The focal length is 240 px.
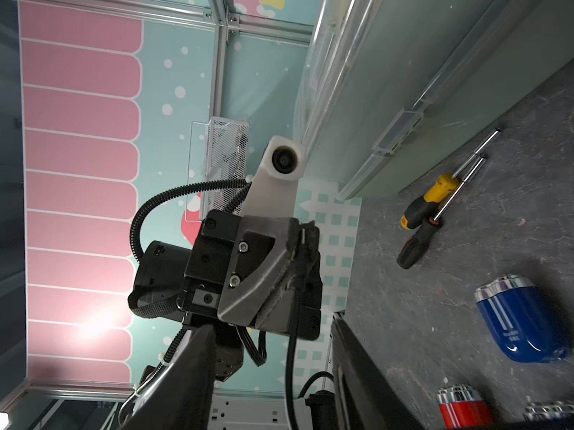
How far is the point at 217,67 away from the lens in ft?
2.010

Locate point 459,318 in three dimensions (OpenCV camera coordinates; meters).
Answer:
(0.229, 0.128, 0.343)

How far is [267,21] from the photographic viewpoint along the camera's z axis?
23.90 inches

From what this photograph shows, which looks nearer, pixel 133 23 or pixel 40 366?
pixel 133 23

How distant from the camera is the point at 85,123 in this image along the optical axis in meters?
0.620

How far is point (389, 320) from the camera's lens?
0.500 metres

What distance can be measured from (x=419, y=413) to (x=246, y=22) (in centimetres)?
83.9

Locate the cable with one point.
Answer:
(289,372)

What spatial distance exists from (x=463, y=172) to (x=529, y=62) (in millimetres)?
135

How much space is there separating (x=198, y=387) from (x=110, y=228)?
2.562ft

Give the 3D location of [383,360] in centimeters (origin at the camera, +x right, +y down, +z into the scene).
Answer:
(19.3, 27.4, 51.0)

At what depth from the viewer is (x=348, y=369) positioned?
0.241 ft

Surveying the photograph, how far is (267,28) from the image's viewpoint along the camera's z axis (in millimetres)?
615

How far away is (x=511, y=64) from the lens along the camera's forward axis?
23.5 centimetres

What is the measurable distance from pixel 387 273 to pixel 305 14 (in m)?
0.600

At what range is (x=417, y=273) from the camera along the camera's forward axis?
1.417 ft

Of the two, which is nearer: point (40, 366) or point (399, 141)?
point (399, 141)

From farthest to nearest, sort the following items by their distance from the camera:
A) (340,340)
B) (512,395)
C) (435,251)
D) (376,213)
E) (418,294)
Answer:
(376,213) → (418,294) → (435,251) → (512,395) → (340,340)
